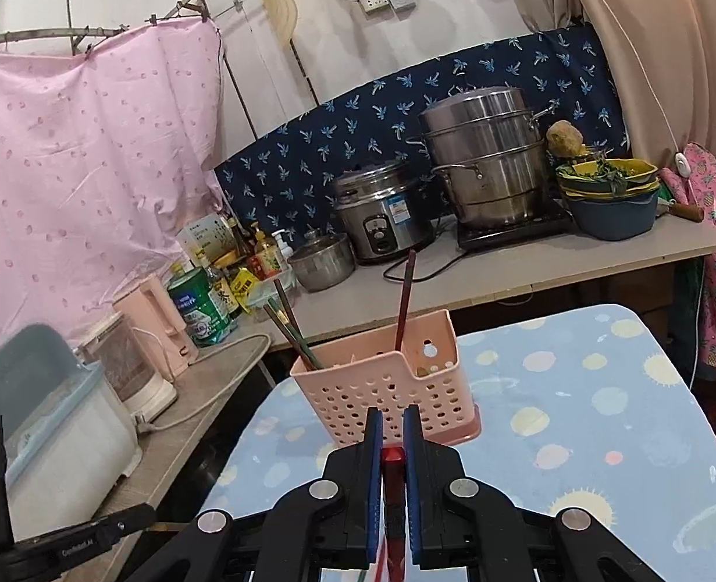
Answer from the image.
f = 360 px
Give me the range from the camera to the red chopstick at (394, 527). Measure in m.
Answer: Around 0.096 metres.
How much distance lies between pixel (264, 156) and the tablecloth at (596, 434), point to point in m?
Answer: Around 1.284 metres.
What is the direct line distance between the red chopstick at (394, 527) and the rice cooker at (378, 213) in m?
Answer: Around 0.881 metres.
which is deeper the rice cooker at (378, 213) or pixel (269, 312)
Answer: The rice cooker at (378, 213).
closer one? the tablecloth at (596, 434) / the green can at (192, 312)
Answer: The tablecloth.
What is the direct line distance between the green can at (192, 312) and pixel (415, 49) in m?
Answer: Around 1.104 metres.
